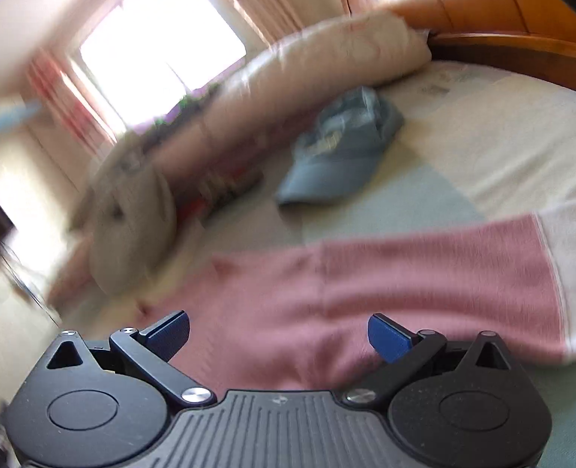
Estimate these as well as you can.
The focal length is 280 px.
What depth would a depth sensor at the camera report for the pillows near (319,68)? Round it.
54 centimeters
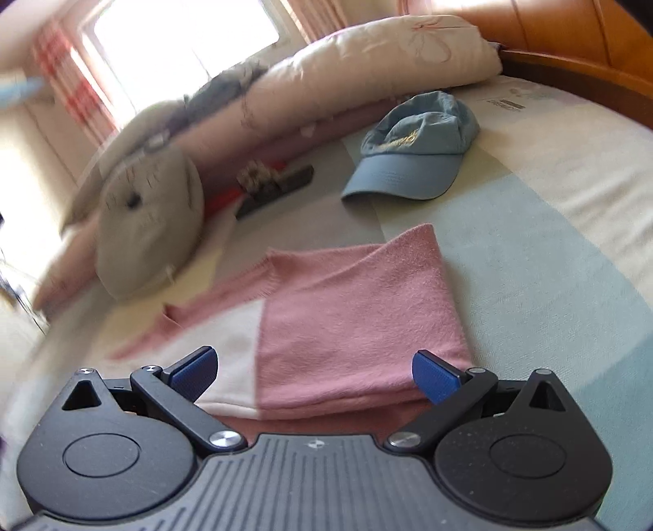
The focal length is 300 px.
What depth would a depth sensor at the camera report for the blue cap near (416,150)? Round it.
33 centimeters
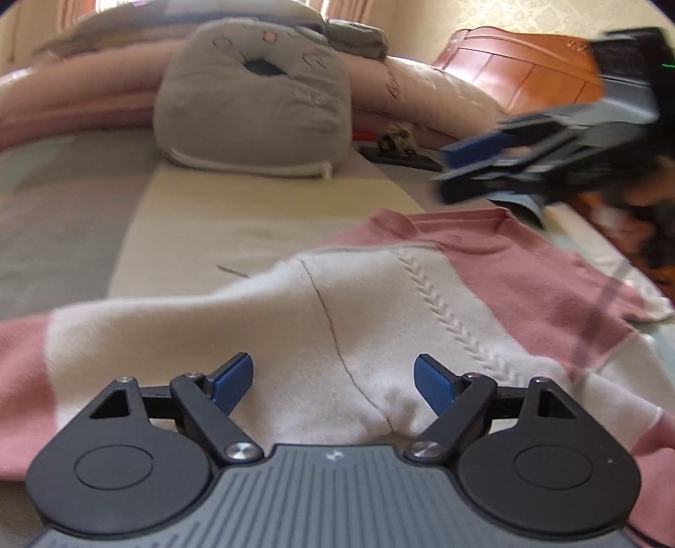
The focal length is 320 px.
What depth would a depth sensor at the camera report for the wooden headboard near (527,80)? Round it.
86 centimeters
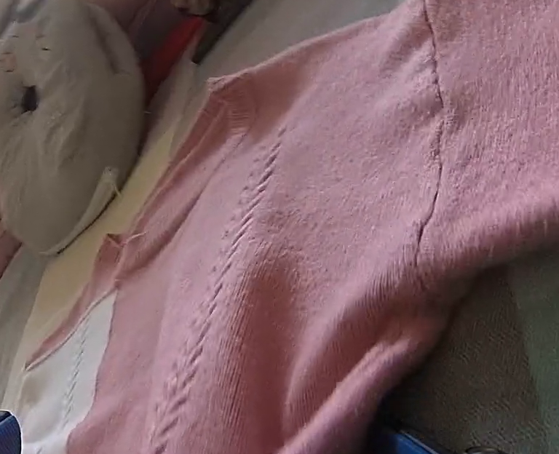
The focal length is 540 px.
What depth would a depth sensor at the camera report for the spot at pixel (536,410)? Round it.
11 centimeters
